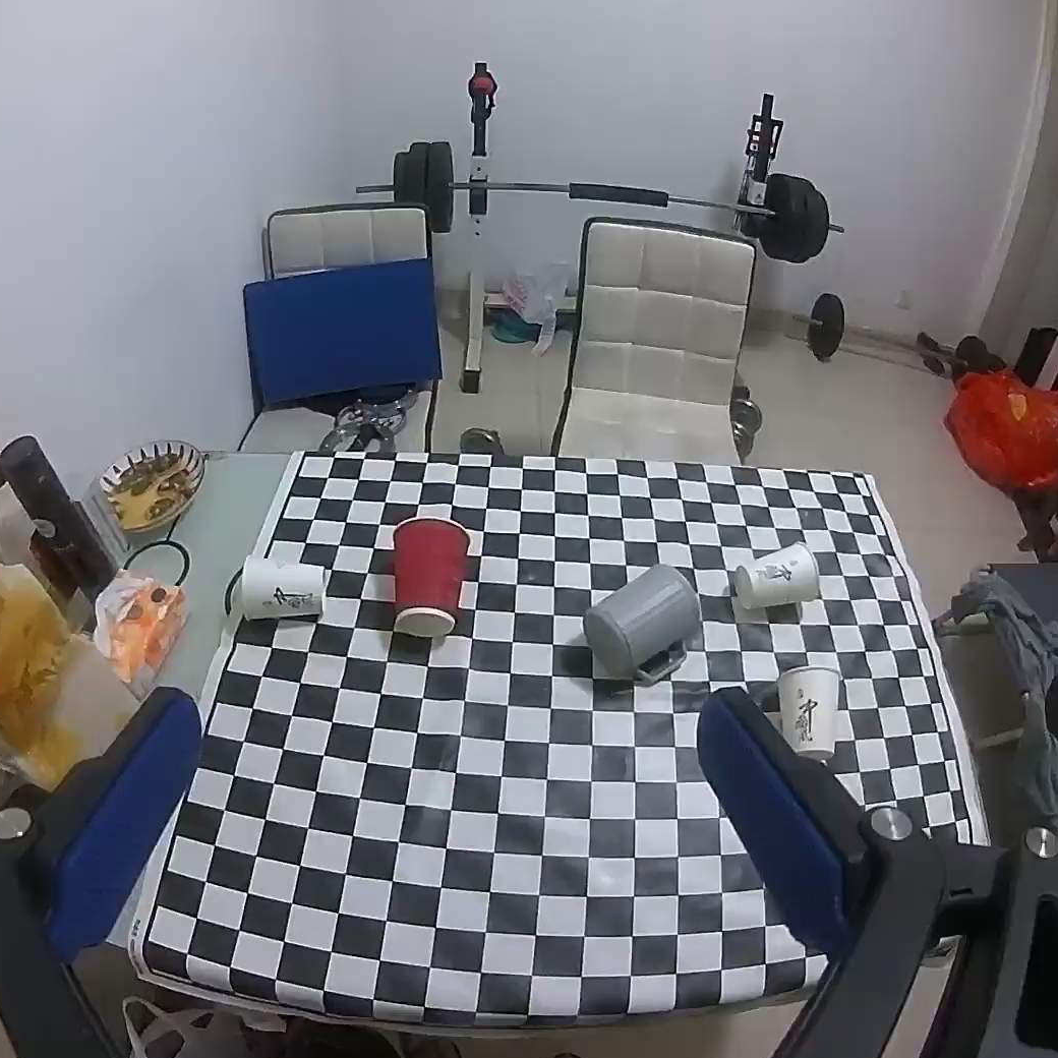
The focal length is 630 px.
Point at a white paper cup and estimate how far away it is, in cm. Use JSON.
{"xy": [811, 694], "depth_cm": 54.2}
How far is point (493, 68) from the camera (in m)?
1.828
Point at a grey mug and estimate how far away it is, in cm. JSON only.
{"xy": [642, 630], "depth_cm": 60.1}
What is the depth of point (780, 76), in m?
1.693
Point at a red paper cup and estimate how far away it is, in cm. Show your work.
Pixel: (432, 547)
Endpoints: (432, 518), (432, 638)
Apparent size = 638 - 518 = 120 px
Actual size ≈ 13.1 cm
Depth = focal length * actual size / apparent size = 630 * 13.1 / 120 = 68.8 cm
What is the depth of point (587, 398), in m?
1.468
